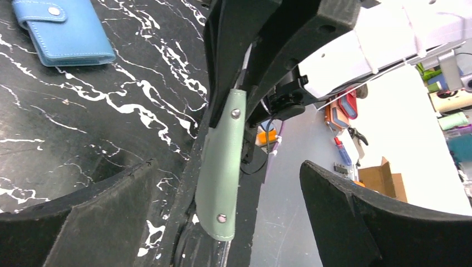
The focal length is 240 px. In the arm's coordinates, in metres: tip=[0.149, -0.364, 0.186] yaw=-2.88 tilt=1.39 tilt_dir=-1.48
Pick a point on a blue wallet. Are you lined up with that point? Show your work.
Blue wallet: at (61, 22)
Where the gripper would land if lowered straight down: (212, 169)
Offset right in the image ≈ -0.108 m
Offset up in the image ≈ 0.171 m
Image right, in the arm's axes = (cos(yaw), sin(yaw)) = (cos(-2.88), sin(-2.88)) = (-0.966, -0.259)
Image up, in the arm's axes = (-sin(yaw), cos(yaw)) = (0.259, -0.966)
Move = offset right * image right + offset up * image up = -0.108 * (-0.966, -0.259) + 0.171 * (0.259, -0.966) = (0.149, -0.137) m
Target = tip + move = (0.149, -0.364) + (0.149, -0.137) = (0.298, -0.501) m
Length of the move = sqrt(0.149^2 + (-0.137)^2) = 0.202 m
Lined up (within 0.02 m)? 0.202 >= 0.02, so no
